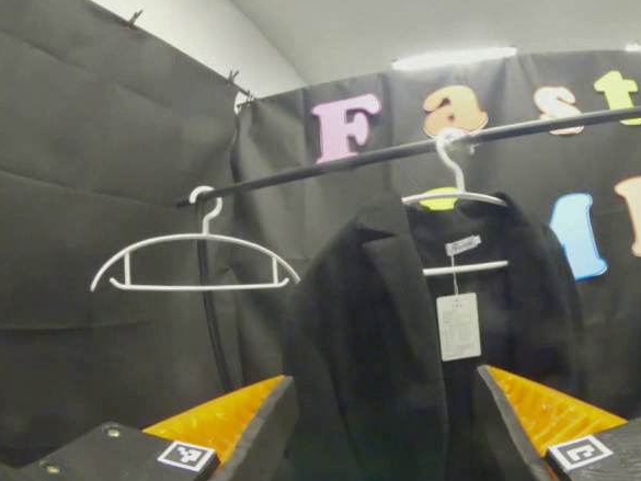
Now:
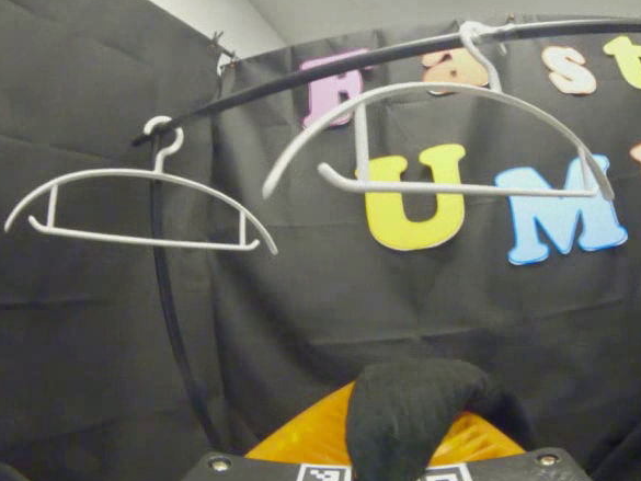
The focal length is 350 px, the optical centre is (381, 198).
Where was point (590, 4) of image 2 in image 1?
[587, 35]
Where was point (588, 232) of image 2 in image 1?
[571, 264]
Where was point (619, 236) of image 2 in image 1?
[600, 267]
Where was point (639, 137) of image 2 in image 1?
[623, 173]
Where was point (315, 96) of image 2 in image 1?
[325, 139]
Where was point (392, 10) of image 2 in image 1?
[399, 45]
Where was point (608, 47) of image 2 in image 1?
[599, 84]
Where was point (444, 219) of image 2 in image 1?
hidden
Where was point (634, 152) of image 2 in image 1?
[618, 188]
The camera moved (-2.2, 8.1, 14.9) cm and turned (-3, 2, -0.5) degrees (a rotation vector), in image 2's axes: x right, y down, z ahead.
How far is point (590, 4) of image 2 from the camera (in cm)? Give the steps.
Same point in image 1: (587, 35)
Lens distortion: too large to triangulate
Depth ≈ 205.7 cm
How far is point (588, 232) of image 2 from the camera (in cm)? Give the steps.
Same point in image 1: (571, 264)
Lens distortion: too large to triangulate
Depth ≈ 88.1 cm
